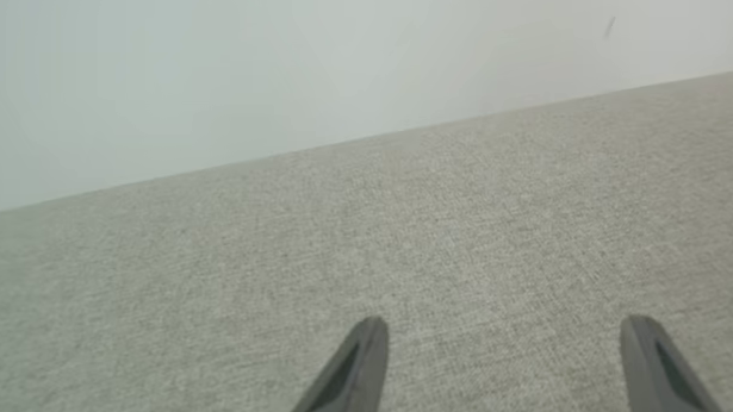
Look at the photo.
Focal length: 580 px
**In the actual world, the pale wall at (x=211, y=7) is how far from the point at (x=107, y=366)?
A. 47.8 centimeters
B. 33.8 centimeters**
B

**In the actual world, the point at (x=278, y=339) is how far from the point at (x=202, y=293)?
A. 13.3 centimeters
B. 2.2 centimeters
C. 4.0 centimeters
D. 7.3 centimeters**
C

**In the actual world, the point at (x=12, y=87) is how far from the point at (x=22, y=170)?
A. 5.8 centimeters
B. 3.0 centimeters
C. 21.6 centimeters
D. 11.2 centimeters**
A

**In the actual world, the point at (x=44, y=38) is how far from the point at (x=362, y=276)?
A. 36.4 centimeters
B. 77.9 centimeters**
A

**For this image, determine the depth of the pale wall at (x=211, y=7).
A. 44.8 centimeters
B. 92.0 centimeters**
A

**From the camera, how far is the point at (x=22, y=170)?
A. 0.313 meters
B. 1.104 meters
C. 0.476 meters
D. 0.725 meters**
C

